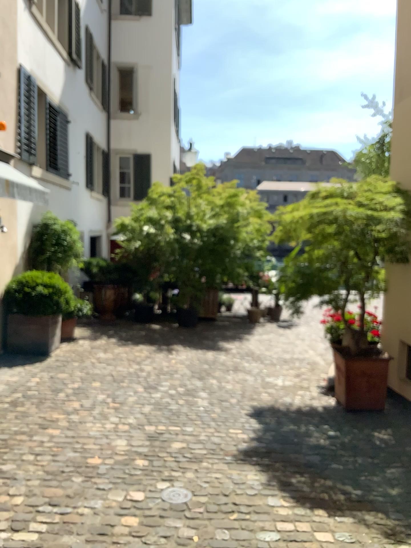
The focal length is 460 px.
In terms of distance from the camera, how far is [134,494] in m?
2.76

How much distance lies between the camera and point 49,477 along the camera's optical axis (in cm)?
294

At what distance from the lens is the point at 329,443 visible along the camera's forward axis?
12.4ft

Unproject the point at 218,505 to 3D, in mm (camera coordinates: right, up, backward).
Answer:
(70, -1354, -2691)

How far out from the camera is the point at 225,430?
3961 mm

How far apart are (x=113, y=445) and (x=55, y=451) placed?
0.42 meters

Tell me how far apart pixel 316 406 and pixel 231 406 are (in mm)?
891

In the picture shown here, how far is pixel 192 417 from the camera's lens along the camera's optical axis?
427 centimetres

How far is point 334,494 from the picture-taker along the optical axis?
114 inches

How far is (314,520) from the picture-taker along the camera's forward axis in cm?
260

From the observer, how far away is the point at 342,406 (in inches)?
187

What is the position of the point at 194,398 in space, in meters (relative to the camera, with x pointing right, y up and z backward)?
(-0.12, -1.34, -4.94)

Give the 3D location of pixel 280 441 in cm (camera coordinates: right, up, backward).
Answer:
(60, -137, -376)

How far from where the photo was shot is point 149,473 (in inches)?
120
